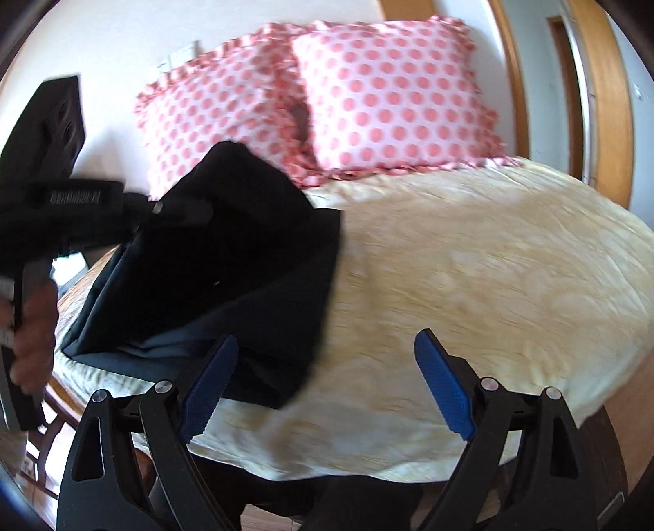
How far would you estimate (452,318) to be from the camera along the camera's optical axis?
14.2 cm

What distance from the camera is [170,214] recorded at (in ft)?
0.414

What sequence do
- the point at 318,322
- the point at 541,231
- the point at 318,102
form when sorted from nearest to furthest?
1. the point at 318,322
2. the point at 541,231
3. the point at 318,102

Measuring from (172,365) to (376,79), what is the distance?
0.520m

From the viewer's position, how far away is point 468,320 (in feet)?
0.450

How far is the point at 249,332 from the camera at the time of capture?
14.5 centimetres

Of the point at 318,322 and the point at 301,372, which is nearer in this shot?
the point at 301,372

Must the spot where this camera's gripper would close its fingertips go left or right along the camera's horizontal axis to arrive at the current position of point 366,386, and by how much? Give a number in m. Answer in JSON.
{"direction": "right", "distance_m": 0.019}

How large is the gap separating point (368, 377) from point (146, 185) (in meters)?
0.876

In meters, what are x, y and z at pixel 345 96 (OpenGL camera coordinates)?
(0.036, 0.324, -0.404)

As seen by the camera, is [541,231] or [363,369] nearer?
[363,369]

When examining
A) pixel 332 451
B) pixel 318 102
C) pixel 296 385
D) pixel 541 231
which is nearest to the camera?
pixel 332 451

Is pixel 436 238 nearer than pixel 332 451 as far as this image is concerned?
No

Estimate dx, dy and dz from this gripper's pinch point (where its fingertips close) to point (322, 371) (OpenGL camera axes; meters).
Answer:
(-0.003, -0.021, -0.001)

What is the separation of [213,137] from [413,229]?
48.4cm

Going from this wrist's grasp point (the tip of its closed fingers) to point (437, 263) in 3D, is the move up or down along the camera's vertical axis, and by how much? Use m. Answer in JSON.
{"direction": "up", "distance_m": 0.039}

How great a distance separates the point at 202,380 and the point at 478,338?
141 mm

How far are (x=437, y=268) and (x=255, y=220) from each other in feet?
0.478

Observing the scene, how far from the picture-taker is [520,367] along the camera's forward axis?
9.8 cm

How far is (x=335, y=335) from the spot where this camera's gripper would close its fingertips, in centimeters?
2.4

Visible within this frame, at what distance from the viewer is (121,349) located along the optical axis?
14.5cm

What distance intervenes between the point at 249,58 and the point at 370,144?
36.4 centimetres

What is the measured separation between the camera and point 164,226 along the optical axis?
13.1 centimetres

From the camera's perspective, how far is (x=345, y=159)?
0.462 m

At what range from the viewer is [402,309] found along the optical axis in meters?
0.158

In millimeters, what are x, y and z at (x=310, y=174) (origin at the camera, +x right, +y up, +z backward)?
(-34, 186, -490)

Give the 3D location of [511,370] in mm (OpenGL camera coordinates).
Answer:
(99, -56, -99)
